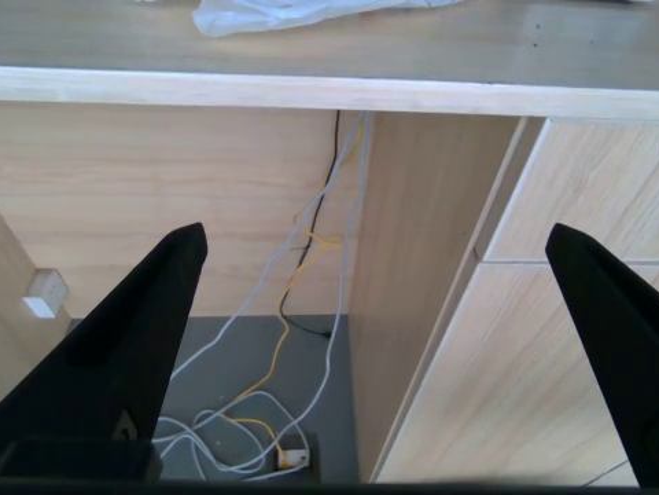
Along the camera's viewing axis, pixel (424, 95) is 25.4 centimeters out.
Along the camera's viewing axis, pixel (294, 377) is 110.0 centimeters out.
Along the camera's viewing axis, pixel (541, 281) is 38.8 centimeters out.
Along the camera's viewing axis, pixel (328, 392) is 108.2 centimeters out.
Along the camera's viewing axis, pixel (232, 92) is 24.8 centimeters out.
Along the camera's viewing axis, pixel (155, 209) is 94.2 centimeters out.
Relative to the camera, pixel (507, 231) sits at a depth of 34.3 centimeters.
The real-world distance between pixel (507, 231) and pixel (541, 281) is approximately 7.8 centimeters.
